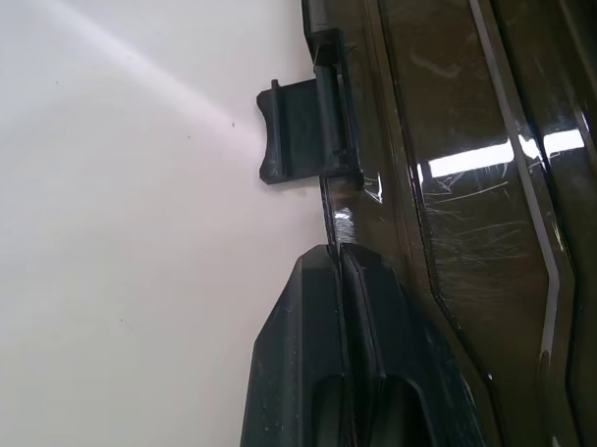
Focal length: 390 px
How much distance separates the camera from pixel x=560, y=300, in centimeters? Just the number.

9.0

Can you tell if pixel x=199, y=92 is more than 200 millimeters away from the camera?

no

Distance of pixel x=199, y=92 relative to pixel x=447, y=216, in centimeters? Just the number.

9.1

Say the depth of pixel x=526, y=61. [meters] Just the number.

0.108

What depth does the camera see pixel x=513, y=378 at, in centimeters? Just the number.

8.6

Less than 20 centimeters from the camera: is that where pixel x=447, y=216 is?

yes

